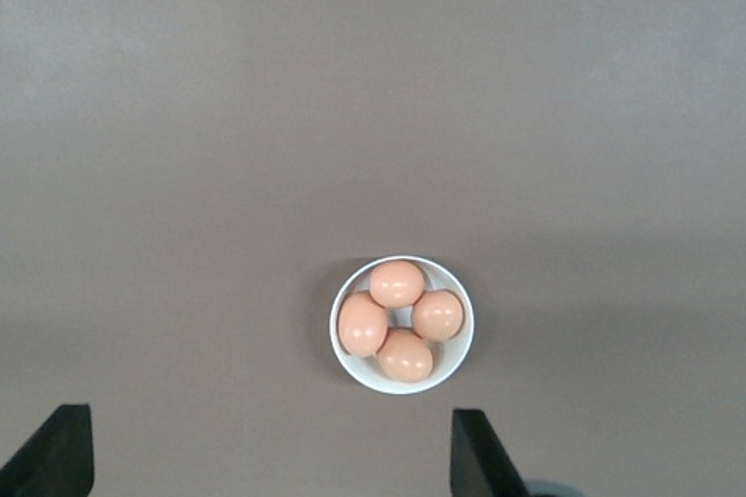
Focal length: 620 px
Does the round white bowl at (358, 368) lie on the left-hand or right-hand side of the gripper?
right
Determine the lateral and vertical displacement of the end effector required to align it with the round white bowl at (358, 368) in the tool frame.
right: 4.9 cm, down: 12.3 cm
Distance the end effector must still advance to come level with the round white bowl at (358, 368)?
about 33.9 cm
